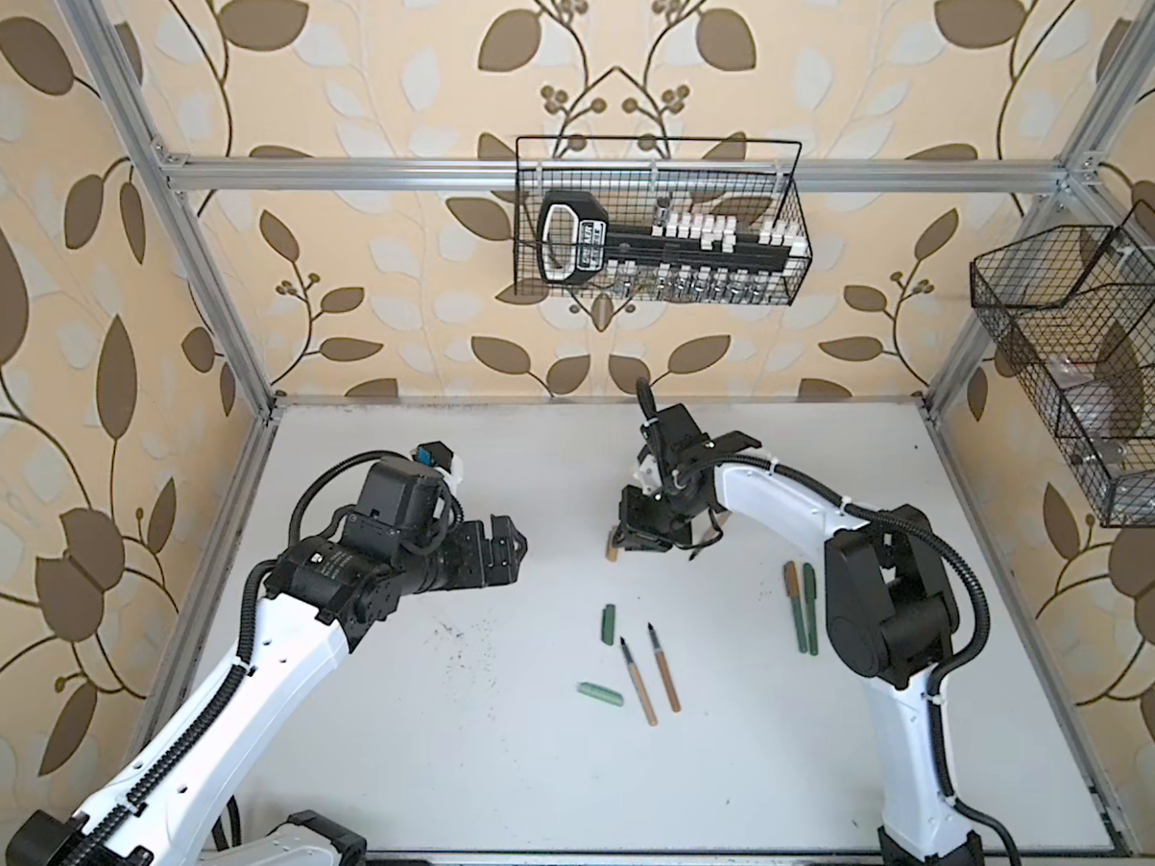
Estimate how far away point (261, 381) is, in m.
1.25
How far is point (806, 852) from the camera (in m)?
0.78
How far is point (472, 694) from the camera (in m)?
0.91
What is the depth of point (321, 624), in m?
0.50
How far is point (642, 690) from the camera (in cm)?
90.2
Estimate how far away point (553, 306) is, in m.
1.14
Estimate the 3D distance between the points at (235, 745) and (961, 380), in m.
1.22
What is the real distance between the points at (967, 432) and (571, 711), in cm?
83.9
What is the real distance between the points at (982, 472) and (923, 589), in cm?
69.0
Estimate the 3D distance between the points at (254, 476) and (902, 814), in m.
1.02
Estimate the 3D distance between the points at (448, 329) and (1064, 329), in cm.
87.2
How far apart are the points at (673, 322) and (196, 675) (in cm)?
87.0
